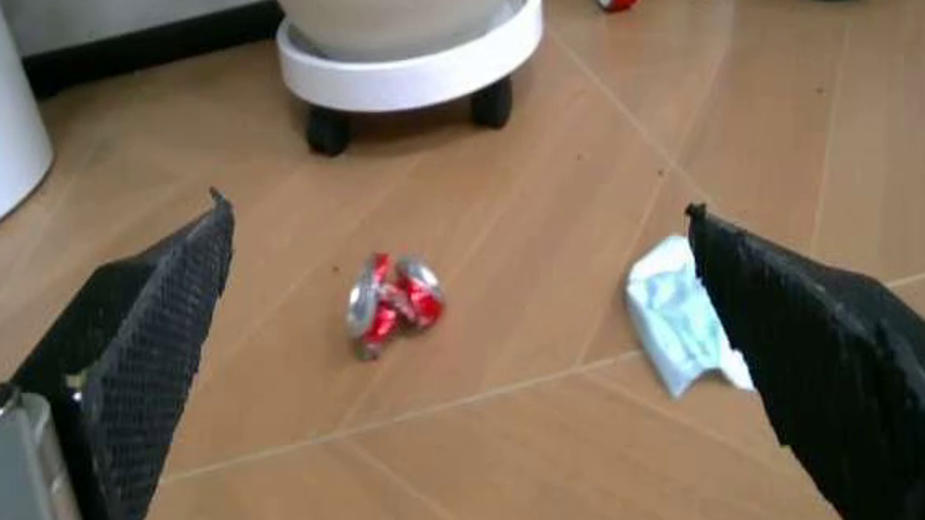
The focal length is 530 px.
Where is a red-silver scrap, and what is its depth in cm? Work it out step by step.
Position in the image: (395, 300)
Opposite edges: (346, 321), (434, 273)
Size in pixels = sqrt((434 - 346)^2 + (321 - 273)^2) = 100 px
True size: about 8.9 cm
Distance from the camera = focal length * true size / size in pixels = 530 * 8.9 / 100 = 47.2 cm
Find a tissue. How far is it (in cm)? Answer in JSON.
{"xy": [681, 323], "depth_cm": 43.7}
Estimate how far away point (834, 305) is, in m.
0.083
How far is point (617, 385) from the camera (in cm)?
42.5
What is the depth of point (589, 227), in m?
0.560
